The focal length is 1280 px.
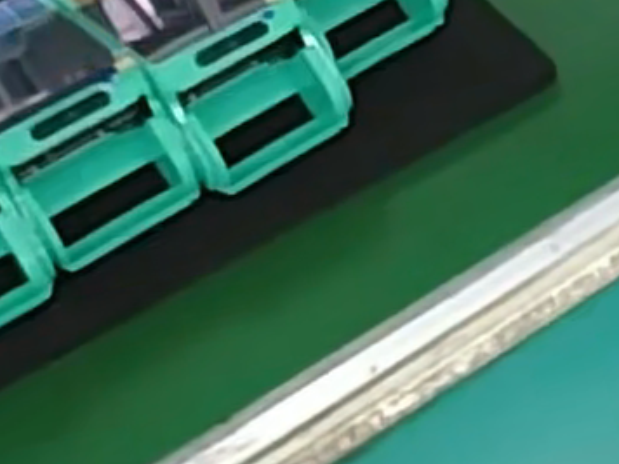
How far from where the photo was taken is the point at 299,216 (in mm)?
600

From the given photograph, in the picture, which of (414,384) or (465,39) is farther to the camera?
(465,39)

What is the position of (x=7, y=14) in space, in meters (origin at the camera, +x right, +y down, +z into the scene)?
(-0.153, -0.111, 0.664)

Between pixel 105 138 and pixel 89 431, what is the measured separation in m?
0.131

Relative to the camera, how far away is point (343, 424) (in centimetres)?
52.1

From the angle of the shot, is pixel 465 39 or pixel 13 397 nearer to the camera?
pixel 13 397

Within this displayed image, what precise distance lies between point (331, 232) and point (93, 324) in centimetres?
11.6

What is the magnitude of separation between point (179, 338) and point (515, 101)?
0.197m

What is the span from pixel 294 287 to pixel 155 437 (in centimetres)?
9.1

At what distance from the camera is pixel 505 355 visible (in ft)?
1.737

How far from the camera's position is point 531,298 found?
541mm

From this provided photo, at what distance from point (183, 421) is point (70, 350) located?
60mm

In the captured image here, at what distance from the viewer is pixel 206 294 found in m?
0.589

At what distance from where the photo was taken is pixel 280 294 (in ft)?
1.963

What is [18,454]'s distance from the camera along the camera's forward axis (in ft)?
1.840

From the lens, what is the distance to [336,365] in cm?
54.5

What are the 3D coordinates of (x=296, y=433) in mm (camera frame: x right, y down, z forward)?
(-5, 81, 522)

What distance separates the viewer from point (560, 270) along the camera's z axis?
1.796ft

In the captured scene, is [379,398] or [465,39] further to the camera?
[465,39]

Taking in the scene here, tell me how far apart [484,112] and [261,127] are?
0.108 metres

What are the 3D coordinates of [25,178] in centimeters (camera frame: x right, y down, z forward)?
(-12.2, -2.4, 56.5)
